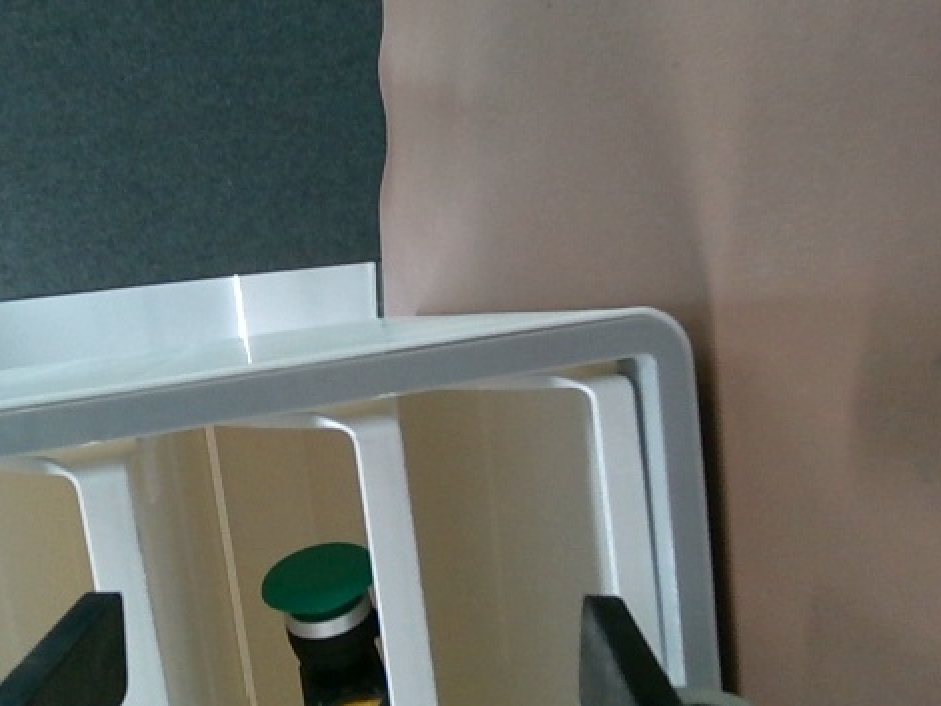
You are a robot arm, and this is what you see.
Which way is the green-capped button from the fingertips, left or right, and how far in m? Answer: 0.015 m left, approximately.
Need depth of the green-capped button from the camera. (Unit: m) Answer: Somewhere near 0.251 m.
